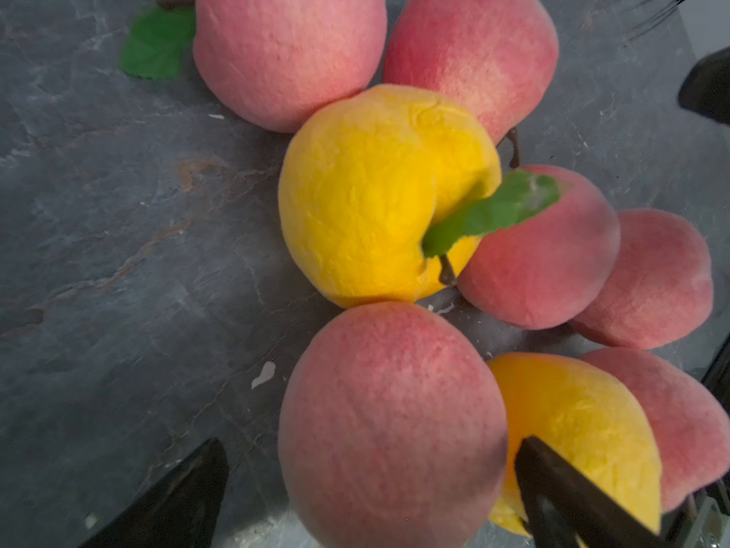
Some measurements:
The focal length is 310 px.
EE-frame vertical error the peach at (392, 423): Up by 1.0 inches
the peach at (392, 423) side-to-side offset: Right by 0.2 inches
